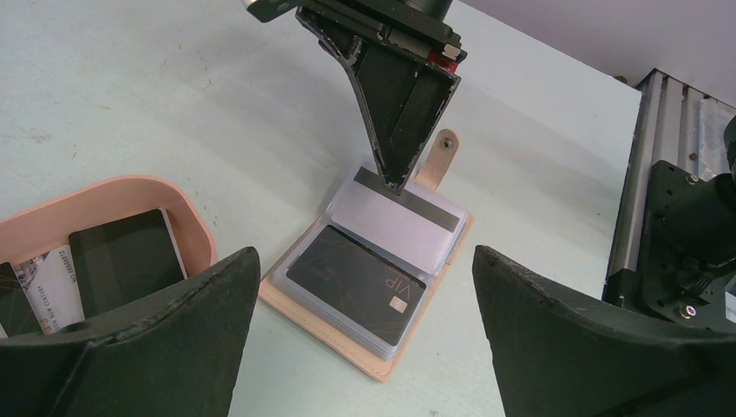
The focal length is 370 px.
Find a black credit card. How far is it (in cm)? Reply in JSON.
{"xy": [341, 271], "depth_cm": 25.7}
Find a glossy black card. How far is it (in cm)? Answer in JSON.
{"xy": [123, 251], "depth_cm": 23.4}
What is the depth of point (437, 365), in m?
0.248
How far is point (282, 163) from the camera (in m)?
0.313
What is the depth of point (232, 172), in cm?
29.9
